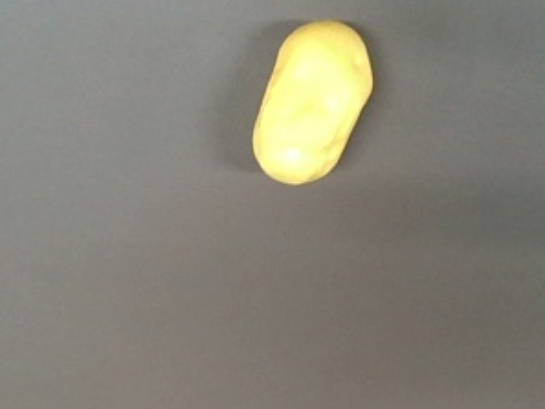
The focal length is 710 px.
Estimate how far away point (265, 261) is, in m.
0.47
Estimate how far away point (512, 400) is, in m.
0.53
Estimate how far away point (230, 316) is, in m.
0.49
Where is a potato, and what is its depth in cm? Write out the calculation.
Location: (314, 101)
Edge pixels: (286, 184), (343, 22)
Size in the image = sqrt((343 - 286)^2 + (184 - 22)^2) = 172 px
Real size: about 9.1 cm
Distance = focal length * real size / size in the image = 710 * 9.1 / 172 = 37.6 cm
